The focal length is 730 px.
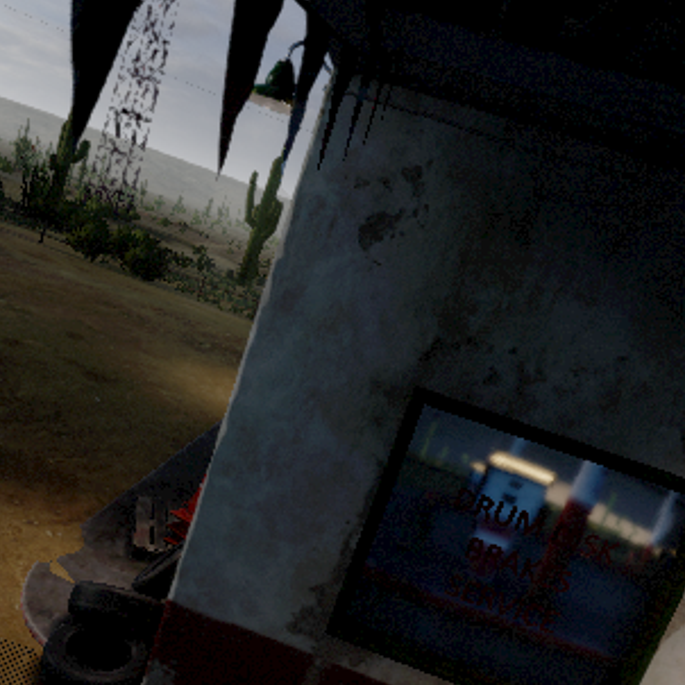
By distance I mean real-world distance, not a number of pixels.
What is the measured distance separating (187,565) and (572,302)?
269 centimetres

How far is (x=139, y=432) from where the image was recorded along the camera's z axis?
9.73 m

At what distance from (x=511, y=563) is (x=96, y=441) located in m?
6.18

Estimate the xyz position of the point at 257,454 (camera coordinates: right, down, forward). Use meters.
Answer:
(-0.51, 0.67, 4.19)

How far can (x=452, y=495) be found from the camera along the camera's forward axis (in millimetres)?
4170

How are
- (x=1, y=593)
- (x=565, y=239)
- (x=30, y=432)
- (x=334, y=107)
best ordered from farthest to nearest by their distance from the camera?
1. (x=30, y=432)
2. (x=1, y=593)
3. (x=565, y=239)
4. (x=334, y=107)

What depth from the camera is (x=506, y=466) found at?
13.5ft

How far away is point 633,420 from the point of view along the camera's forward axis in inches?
158

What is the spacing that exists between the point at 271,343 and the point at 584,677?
2643mm

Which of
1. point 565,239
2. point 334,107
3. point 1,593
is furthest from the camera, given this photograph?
point 1,593

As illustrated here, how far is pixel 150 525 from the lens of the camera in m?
6.74

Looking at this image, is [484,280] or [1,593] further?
[1,593]

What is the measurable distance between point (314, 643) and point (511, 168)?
292cm

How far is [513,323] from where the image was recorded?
158 inches

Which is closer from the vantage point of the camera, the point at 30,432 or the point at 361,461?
the point at 361,461

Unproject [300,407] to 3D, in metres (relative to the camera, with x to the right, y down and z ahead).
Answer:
(-0.25, 0.39, 4.15)

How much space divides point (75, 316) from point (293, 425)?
517 inches

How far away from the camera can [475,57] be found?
12.2 ft

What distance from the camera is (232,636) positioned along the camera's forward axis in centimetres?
430

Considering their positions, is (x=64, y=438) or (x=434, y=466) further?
(x=64, y=438)

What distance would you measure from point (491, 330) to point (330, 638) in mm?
2050

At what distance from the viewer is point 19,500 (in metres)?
6.48

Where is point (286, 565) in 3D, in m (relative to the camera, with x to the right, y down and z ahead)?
(-0.34, 1.35, 4.23)
